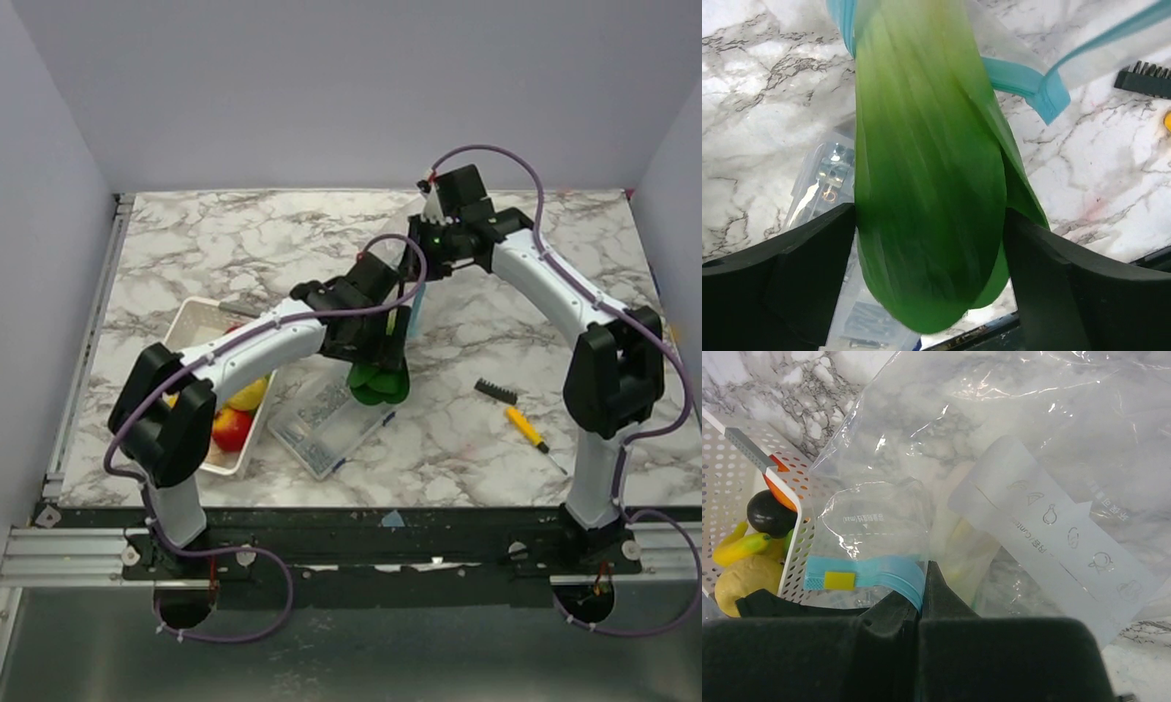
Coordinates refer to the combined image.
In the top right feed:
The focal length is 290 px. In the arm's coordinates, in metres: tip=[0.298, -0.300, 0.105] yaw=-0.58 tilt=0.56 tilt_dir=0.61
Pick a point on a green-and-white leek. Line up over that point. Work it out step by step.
Green-and-white leek: pixel (929, 190)
Going straight down, the gripper lands at: (926, 214)
Gap right in the image ≈ -0.003 m
Gap up in the image ≈ 0.025 m
Image right, in the arm's axes = (cos(yaw), sin(yaw)) = (cos(-0.58), sin(-0.58)) = (0.836, -0.548)
Image up, in the arm's axes = (-sin(yaw), cos(yaw)) = (0.548, 0.836)
Move = gap right × image right + gap up × image up = -0.003 × (0.836, -0.548) + 0.025 × (0.548, 0.836) = (0.011, 0.023) m
Target = tip + move = (0.298, -0.300) + (0.011, 0.023) = (0.309, -0.277) m
Length of the move = √(0.011² + 0.023²) = 0.025 m
Lined up to begin with (within 0.02 m)? 0.025 ≥ 0.02, so no
